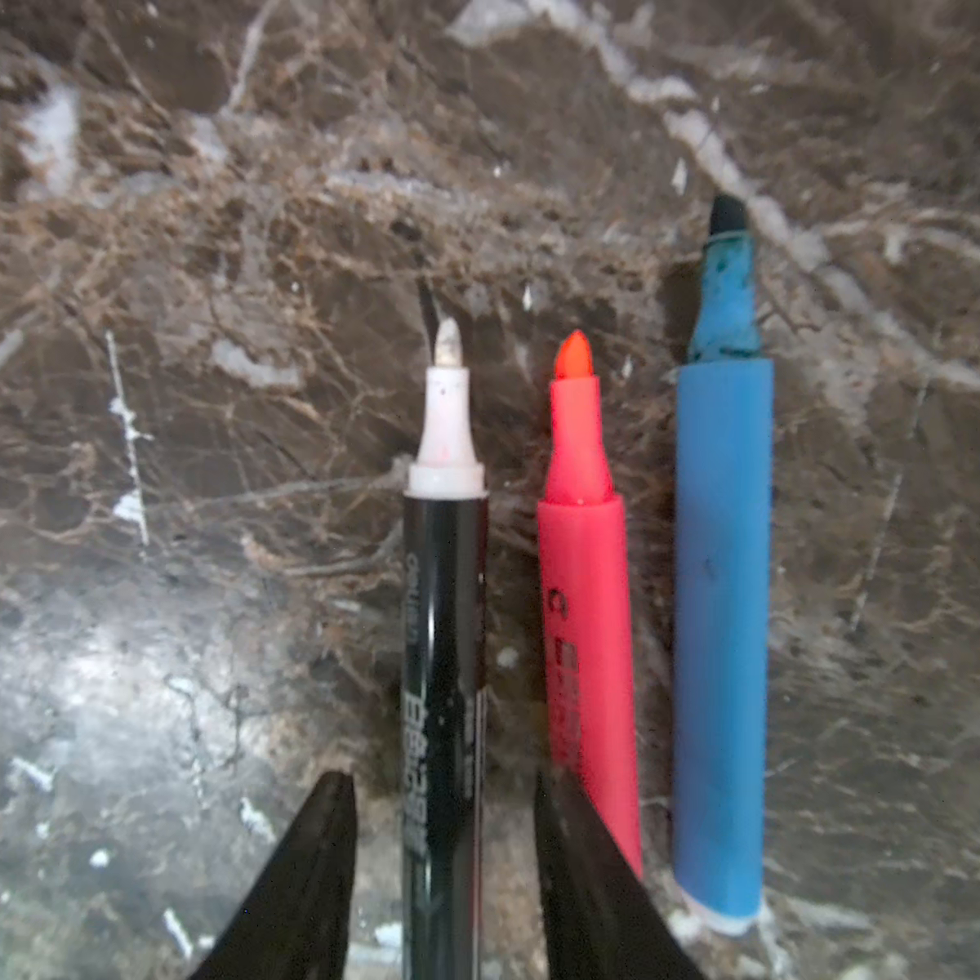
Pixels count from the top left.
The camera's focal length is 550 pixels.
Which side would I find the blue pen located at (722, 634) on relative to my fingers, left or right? right
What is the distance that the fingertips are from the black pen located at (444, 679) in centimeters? 2.4cm
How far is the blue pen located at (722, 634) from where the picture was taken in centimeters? 9.4cm
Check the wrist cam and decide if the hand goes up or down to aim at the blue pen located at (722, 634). up
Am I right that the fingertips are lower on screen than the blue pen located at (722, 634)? yes
